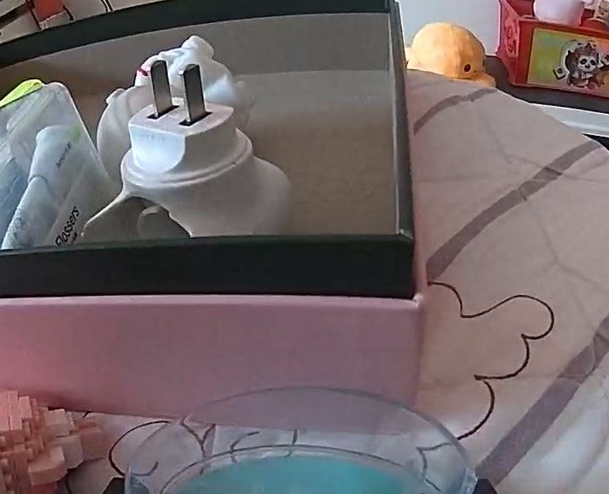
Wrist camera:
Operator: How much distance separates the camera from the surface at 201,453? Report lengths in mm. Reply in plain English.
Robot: The surface at 201,453 sits about 117 millimeters away.
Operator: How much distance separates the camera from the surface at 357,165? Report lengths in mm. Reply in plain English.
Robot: The surface at 357,165 sits about 215 millimeters away.
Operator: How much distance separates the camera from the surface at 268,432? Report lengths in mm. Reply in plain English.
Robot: The surface at 268,432 sits about 121 millimeters away.
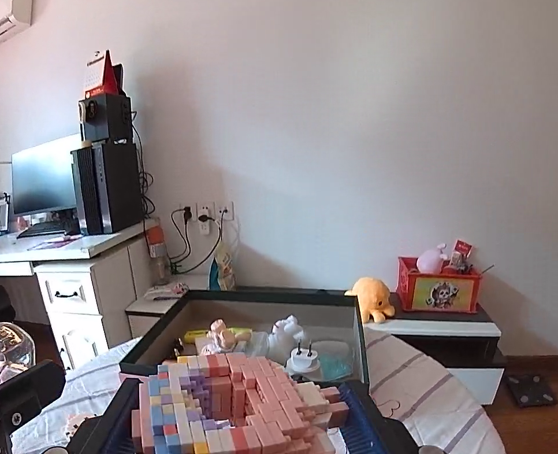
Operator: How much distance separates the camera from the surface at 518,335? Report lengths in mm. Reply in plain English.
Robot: The surface at 518,335 sits about 1463 millimeters away.
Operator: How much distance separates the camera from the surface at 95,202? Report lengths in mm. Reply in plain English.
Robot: The surface at 95,202 sits about 1292 millimeters away.
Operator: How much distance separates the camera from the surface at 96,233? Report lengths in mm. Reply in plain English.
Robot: The surface at 96,233 sits about 1319 millimeters away.
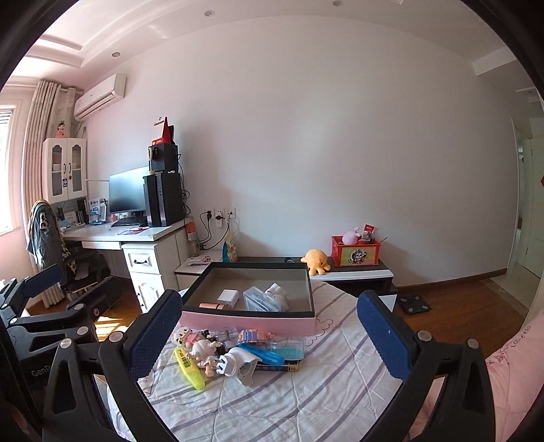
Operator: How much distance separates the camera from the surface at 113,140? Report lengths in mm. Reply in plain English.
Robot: The surface at 113,140 sits about 1552 millimeters away.
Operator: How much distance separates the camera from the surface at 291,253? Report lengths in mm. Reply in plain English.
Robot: The surface at 291,253 sits about 1613 millimeters away.
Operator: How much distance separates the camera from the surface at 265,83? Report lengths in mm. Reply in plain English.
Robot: The surface at 265,83 sits about 1326 millimeters away.
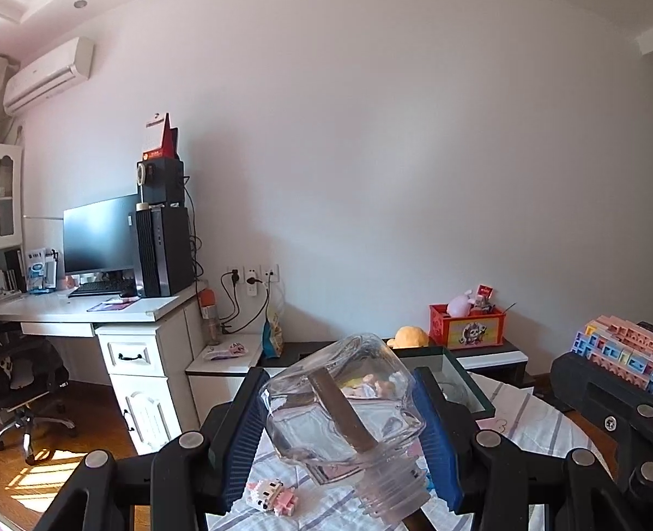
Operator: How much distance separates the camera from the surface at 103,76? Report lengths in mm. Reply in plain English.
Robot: The surface at 103,76 sits about 1460 millimeters away.
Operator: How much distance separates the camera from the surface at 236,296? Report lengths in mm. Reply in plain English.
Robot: The surface at 236,296 sits about 1588 millimeters away.
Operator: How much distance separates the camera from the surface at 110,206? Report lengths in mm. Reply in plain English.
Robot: The surface at 110,206 sits about 1393 millimeters away.
